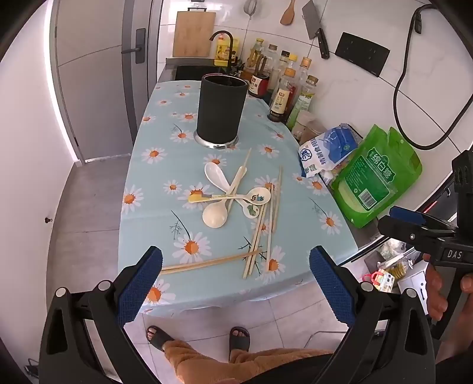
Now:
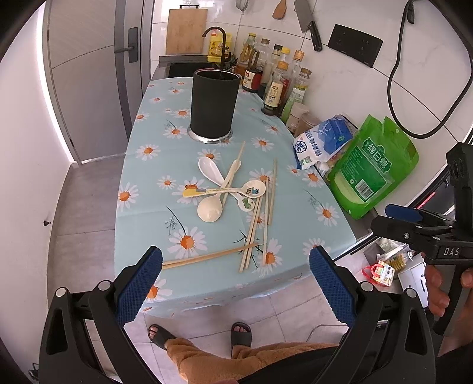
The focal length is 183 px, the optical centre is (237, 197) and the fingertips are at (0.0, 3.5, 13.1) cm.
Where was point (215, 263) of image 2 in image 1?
[219, 269]
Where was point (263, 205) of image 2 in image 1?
[268, 212]
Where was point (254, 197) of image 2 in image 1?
[259, 204]
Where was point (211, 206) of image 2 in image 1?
[216, 212]
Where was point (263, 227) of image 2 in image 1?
[267, 235]
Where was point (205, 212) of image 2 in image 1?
[211, 217]
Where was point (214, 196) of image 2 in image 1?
[219, 202]
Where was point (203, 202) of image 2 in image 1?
[209, 207]
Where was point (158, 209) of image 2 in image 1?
[163, 214]
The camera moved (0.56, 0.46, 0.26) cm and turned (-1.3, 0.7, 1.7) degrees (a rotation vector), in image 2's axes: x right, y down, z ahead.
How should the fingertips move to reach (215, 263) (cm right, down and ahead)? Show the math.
Match in image 1: (219, 269)
Lens distortion: small
With the camera's turn undone = (219, 269) rotated by (1.3, -0.7, -1.7) degrees = (219, 265)
Parallax in x = 219 - 215 = 4 px, too small to triangulate
Estimated depth ≈ 26.8 cm
Right of the camera ≈ -3.4 cm
Down from the camera ≈ 10.3 cm
From the fingertips = (right, down, depth) - fingertips = (-3.4, 10.3, 26.8) - (0.0, 3.5, 13.1) = (-3.4, 6.8, 13.7) cm
Between the fingers? no
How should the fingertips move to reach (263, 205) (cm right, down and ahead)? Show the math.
Match in image 1: (268, 212)
Lens distortion: small
With the camera's turn undone = (268, 212) rotated by (1.3, -0.7, -1.7) degrees = (266, 207)
Parallax in x = 266 - 263 = 3 px, too small to triangulate
Estimated depth ≈ 35.2 cm
Right of the camera = (x - centre x) × depth / focal length = (263 - 237) × 35.2 / 183 = 5.0 cm
Down from the camera = (y - centre y) × depth / focal length = (205 - 197) × 35.2 / 183 = 1.5 cm
From the fingertips = (right, down, depth) - fingertips = (5.0, 1.5, 35.2) - (0.0, 3.5, 13.1) = (5.0, -2.0, 22.1) cm
Between the fingers? no
